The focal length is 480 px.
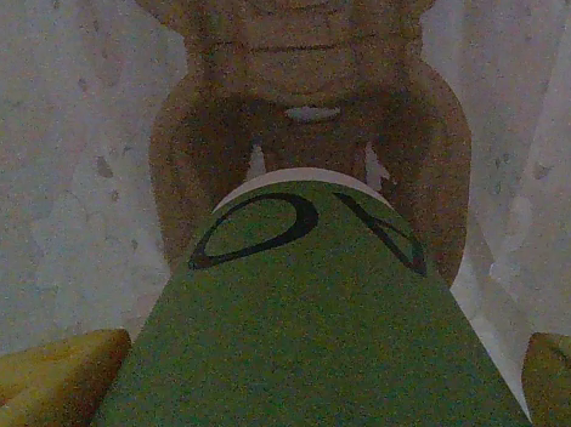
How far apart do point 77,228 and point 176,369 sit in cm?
18.2

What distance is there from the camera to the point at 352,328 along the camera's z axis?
0.233 feet

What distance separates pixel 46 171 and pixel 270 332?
0.598 feet

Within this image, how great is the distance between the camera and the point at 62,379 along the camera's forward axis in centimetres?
7.6

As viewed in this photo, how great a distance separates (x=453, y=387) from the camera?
2.60 inches

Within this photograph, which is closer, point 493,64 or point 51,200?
point 493,64

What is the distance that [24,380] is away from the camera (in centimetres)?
7.6

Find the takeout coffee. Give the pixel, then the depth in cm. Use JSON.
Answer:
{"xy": [315, 307], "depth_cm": 7.4}

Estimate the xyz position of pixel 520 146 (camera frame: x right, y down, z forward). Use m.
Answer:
(0.100, -0.028, 0.194)

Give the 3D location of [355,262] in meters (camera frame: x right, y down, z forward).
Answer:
(0.012, 0.009, 0.085)

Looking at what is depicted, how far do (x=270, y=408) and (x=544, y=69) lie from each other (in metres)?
0.175

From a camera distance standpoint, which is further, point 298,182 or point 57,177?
point 57,177

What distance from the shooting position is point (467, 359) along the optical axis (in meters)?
0.072

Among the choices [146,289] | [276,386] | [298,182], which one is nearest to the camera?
[276,386]

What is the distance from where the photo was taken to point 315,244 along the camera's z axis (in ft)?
0.291

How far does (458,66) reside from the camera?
178 millimetres

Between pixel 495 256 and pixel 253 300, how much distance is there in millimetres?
180

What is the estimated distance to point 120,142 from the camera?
0.676 feet

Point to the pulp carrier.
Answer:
[303, 75]
